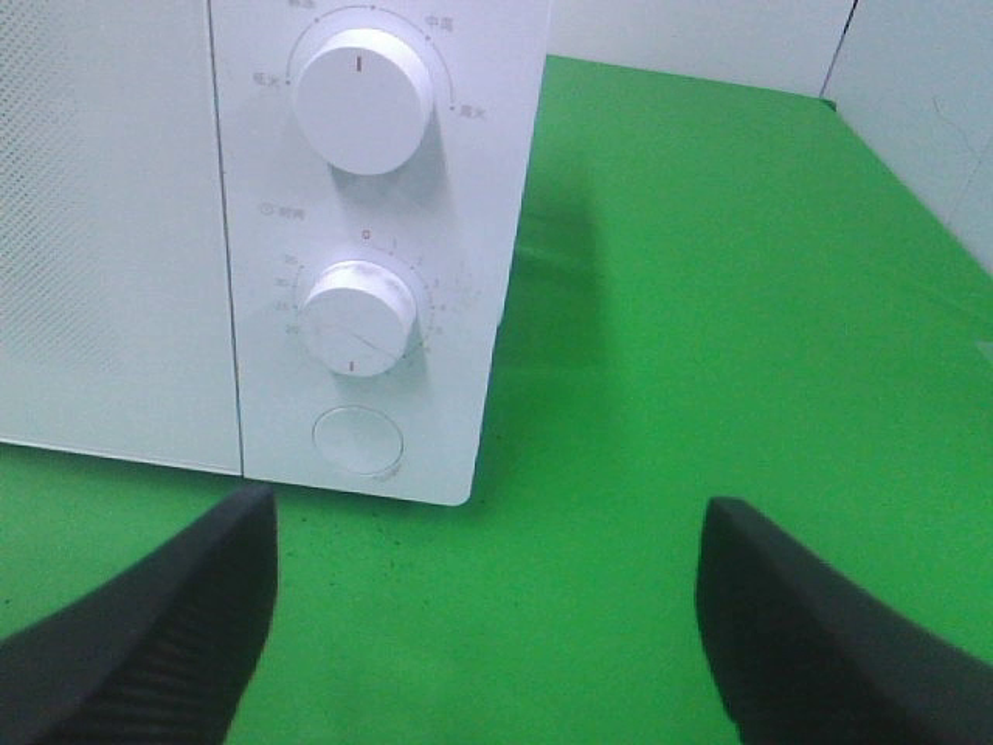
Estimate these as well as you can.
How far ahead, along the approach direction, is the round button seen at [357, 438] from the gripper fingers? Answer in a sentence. In the pointing direction, the distance still to close between the jaws and the round button seen at [357, 438] is 0.168 m.
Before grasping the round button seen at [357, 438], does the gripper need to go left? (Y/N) Y
